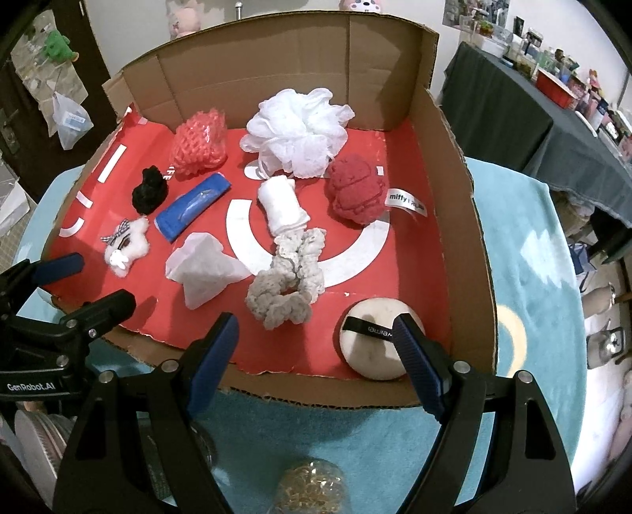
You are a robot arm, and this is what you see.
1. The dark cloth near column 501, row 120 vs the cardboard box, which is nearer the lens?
the cardboard box
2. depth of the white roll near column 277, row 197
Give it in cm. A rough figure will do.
about 18cm
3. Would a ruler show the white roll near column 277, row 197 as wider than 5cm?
nope
